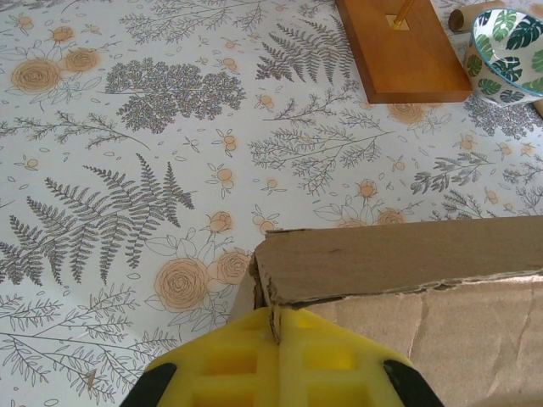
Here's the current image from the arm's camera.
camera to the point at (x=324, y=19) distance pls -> Looking through the camera, the point at (x=324, y=19) is about 39.6 centimetres away.
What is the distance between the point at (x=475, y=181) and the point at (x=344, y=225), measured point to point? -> The distance separating the point at (x=475, y=181) and the point at (x=344, y=225) is roughly 15.7 centimetres.
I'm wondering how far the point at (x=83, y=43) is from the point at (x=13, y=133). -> As the crow flies, the point at (x=13, y=133) to the point at (x=83, y=43) is 11.5 centimetres.
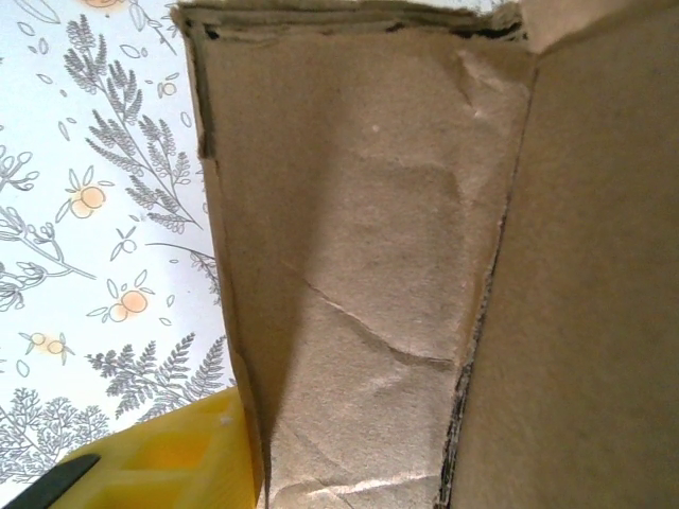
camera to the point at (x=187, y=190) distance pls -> Looking through the camera, the point at (x=187, y=190) is about 22.3 centimetres away.
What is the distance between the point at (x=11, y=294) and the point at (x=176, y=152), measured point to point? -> The distance separating the point at (x=11, y=294) and the point at (x=176, y=152) is roughly 10.6 centimetres.
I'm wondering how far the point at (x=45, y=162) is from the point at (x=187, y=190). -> As the crow flies, the point at (x=187, y=190) to the point at (x=45, y=162) is 6.5 centimetres.
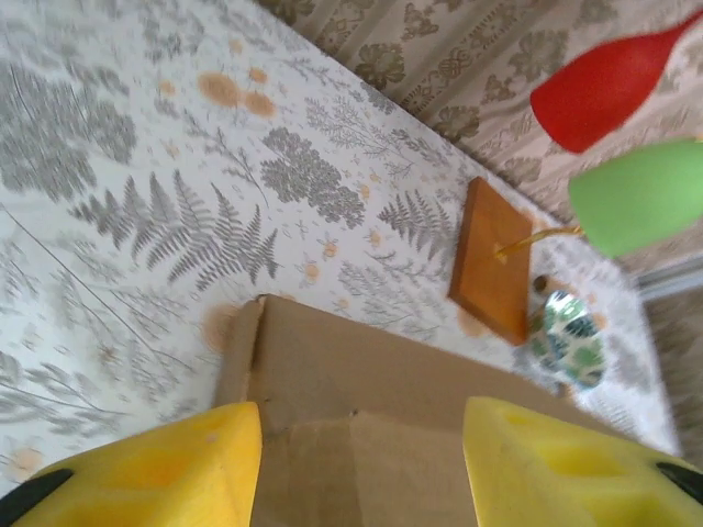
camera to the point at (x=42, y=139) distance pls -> Looking through the camera, the point at (x=42, y=139) is about 30.2 centimetres away.
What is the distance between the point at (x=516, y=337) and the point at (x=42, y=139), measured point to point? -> The distance separating the point at (x=516, y=337) and the point at (x=42, y=139) is roughly 50.3 centimetres.
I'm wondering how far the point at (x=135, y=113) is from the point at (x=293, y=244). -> As the crow flies, the point at (x=293, y=244) to the point at (x=135, y=113) is 17.0 centimetres.
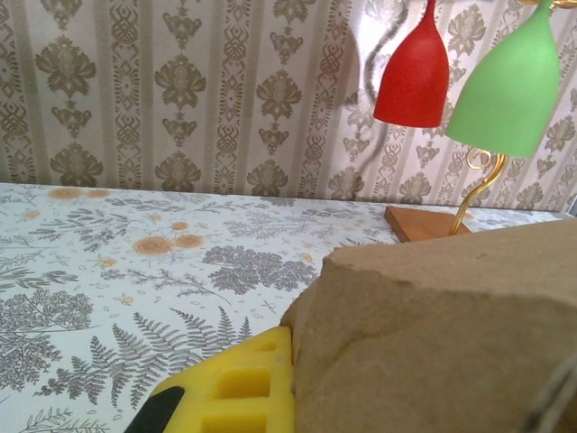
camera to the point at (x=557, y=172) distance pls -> Looking through the camera, the point at (x=557, y=172) is about 71.9 centimetres away.
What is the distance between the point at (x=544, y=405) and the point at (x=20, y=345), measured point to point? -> The distance separating the point at (x=544, y=405) and the point at (x=20, y=345) is roughly 32.7 centimetres.
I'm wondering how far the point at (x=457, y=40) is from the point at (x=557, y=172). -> As the crow flies, the point at (x=557, y=172) to the point at (x=457, y=40) is 38.6 centimetres.
